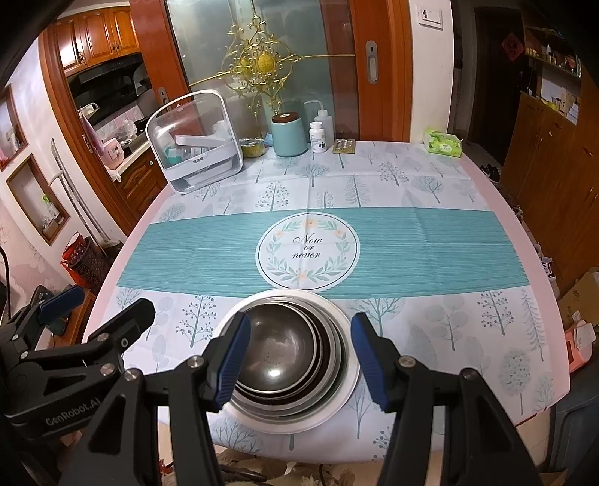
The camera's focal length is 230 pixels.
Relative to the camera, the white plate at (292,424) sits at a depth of 239 millimeters.
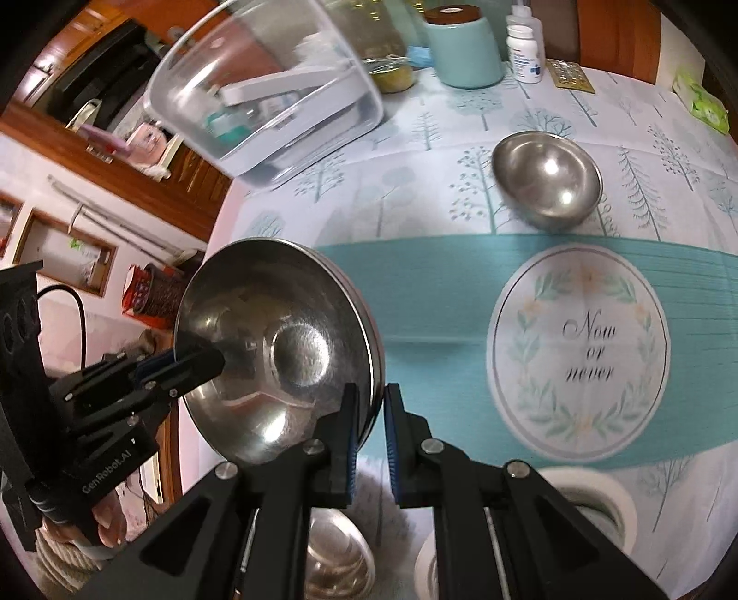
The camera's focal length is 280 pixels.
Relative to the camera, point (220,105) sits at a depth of 254 millimeters.
